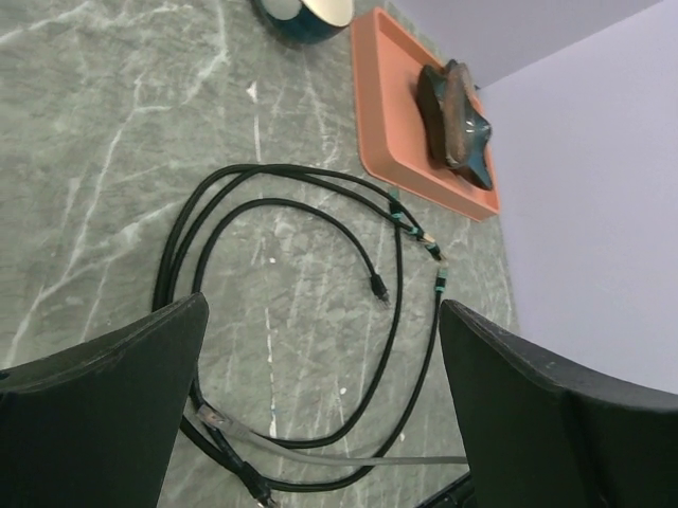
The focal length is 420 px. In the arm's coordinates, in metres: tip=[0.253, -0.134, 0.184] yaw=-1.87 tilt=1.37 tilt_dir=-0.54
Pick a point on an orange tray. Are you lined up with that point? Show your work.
Orange tray: pixel (415, 174)
Where the gripper would land if lowered straight down: (121, 351)
Error right in the picture ≈ 0.292 m
Error up in the picture ≈ 0.253 m
Picture right, in the arm's axes = (cos(yaw), sin(yaw)) = (cos(-1.87), sin(-1.87)) = (-0.295, -0.956)
Picture up, in the arm's axes = (-sin(yaw), cos(yaw)) = (0.956, -0.295)
Move = error right × picture right + error up × picture up = 0.292 × (-0.295, -0.956) + 0.253 × (0.956, -0.295) = (0.156, -0.354) m
Goal = tip + move = (0.253, -0.134) + (0.156, -0.354) = (0.409, -0.488) m
Length of the move = √(0.156² + (-0.354)²) = 0.387 m
Lined up (within 0.02 m)? 0.387 ≥ 0.02, so no
